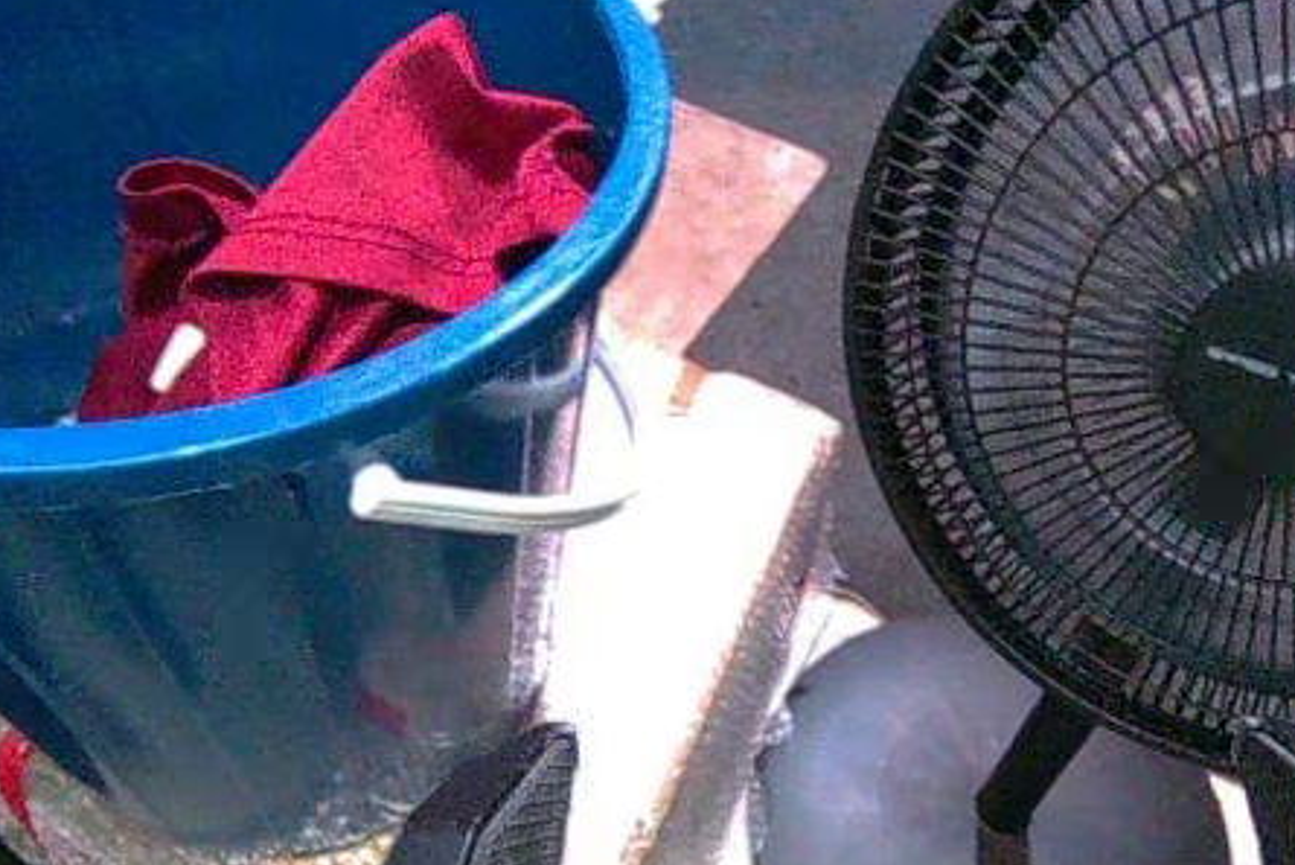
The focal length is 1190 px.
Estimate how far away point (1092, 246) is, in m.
0.419
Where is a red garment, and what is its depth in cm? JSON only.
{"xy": [344, 211], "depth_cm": 37.7}
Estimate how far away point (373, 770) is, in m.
0.478
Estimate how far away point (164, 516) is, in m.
0.273
